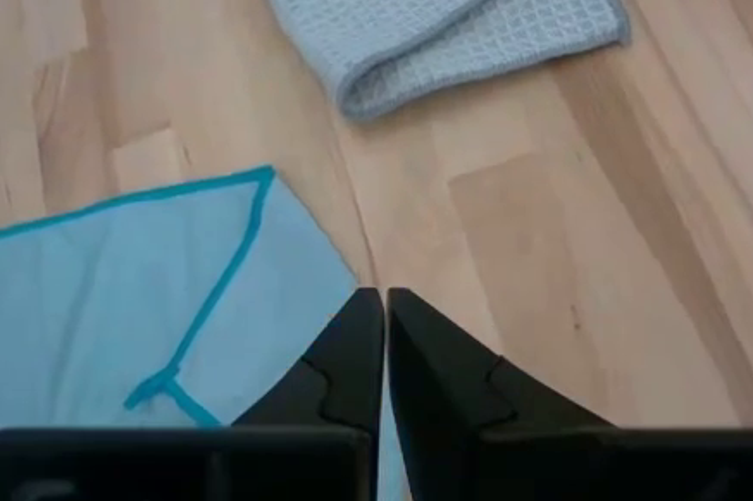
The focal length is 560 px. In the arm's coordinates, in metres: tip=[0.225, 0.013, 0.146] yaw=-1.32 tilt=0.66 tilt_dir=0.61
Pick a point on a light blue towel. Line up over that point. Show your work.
Light blue towel: at (100, 314)
Spot straight below the gripper: (449, 336)
Gap right in the image ≈ -0.190 m
Gap up in the image ≈ 0.013 m
Image right, in the arm's axes = (cos(yaw), sin(yaw)) = (cos(-1.32), sin(-1.32)) = (0.248, -0.969)
Image up, in the arm's axes = (-sin(yaw), cos(yaw)) = (0.969, 0.248)
Move = gap right × image right + gap up × image up = -0.190 × (0.248, -0.969) + 0.013 × (0.969, 0.248) = (-0.035, 0.187) m
New position = tip + move = (0.225, 0.013) + (-0.035, 0.187) = (0.190, 0.200) m
Length of the move = √((-0.035)² + 0.187²) = 0.190 m
Lined up already (within 0.02 m)? 0.190 ≥ 0.02, so no
